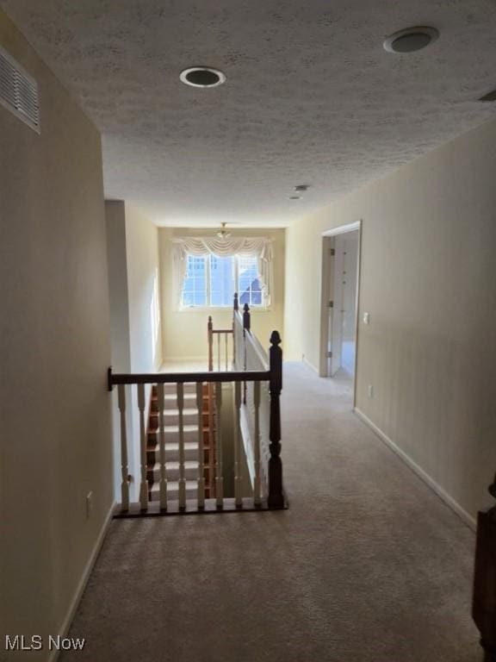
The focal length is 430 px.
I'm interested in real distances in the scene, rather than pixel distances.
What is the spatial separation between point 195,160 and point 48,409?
2.25 m

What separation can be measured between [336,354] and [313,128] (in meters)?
4.19

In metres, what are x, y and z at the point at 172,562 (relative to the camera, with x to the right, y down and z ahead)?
(-0.39, 1.21, 2.23)

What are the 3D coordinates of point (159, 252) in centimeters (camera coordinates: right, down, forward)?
(-176, -157, 852)

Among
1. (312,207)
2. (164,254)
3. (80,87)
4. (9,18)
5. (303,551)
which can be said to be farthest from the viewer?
(164,254)

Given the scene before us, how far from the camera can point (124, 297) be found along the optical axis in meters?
4.96

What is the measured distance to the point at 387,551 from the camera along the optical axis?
235 cm

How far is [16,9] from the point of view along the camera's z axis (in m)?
1.32

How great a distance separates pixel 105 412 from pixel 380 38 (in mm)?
2271

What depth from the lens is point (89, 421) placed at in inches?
87.3

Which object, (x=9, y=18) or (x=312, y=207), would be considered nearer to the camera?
(x=9, y=18)

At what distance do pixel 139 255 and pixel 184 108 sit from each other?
156 inches

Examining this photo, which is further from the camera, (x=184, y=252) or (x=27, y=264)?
(x=184, y=252)

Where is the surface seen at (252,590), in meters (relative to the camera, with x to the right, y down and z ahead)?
(0.02, 1.24, 2.04)

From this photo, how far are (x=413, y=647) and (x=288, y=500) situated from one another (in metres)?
1.19

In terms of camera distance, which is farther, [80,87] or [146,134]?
[146,134]

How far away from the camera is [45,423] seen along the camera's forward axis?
161 centimetres

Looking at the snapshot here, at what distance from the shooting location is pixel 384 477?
320cm

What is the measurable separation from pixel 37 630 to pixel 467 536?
223 centimetres

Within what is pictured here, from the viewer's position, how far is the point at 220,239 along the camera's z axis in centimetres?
868

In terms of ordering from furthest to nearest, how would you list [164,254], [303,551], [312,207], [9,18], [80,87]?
[164,254], [312,207], [303,551], [80,87], [9,18]

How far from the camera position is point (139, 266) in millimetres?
5895

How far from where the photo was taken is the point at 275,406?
2.69 meters
